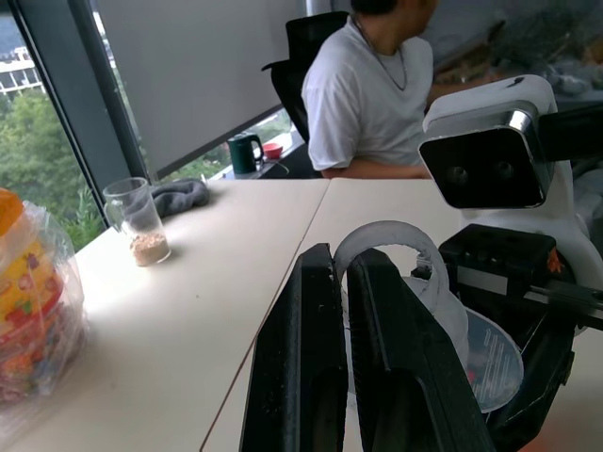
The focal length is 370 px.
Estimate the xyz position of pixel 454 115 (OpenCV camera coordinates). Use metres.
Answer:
(0.058, -0.043, 0.141)

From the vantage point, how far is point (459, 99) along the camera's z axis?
0.482 feet

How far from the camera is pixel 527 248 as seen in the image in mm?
143

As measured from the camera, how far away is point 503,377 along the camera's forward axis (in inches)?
4.34

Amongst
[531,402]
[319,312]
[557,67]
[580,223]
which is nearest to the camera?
[319,312]

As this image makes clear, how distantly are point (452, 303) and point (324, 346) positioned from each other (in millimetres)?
61

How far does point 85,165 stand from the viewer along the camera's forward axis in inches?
46.39

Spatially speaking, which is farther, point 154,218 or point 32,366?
point 154,218

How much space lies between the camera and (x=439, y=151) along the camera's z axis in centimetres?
14.1

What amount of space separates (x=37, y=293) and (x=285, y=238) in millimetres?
330

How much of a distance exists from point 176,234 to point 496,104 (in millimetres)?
576

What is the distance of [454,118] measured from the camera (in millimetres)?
139

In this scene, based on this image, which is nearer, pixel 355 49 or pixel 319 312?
pixel 319 312

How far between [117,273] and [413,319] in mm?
560

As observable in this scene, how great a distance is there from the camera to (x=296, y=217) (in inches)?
25.46

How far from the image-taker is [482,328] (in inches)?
4.67

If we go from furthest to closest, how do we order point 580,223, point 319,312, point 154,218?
point 154,218 → point 580,223 → point 319,312

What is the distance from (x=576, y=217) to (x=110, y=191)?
1.922 feet

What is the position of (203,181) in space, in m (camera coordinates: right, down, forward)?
(-0.198, -0.093, 0.742)

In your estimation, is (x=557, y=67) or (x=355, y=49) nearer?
(x=355, y=49)

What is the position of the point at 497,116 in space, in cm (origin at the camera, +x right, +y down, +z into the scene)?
(6.7, -3.8, 12.6)

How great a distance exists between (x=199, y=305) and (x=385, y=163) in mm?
721

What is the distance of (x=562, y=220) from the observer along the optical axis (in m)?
0.155
